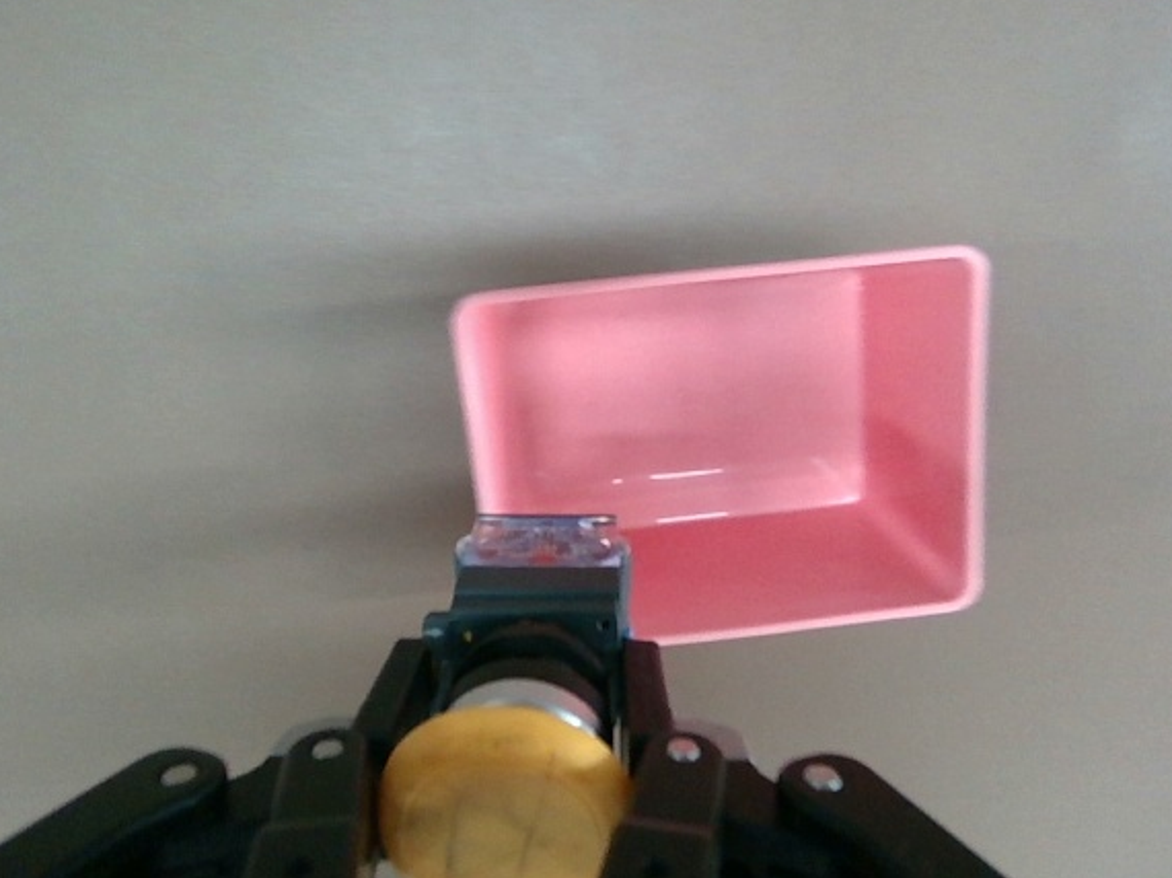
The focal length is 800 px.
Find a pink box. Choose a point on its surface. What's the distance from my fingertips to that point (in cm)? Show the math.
Where the fingertips would meet: at (530, 689), depth: about 16.4 cm
Pink box: at (772, 422), depth: about 29.4 cm
Forward = object depth - fingertip depth = 29.4 - 16.4 = 13.0 cm
Right of the fingertips: about 8.1 cm
Down from the fingertips: about -5.1 cm
Distance = sqrt(forward^2 + right^2 + down^2) = sqrt(13.0^2 + 8.1^2 + (-5.1)^2) = 16.1 cm
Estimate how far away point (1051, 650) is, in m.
0.326
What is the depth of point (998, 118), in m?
0.277
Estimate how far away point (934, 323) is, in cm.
23.7
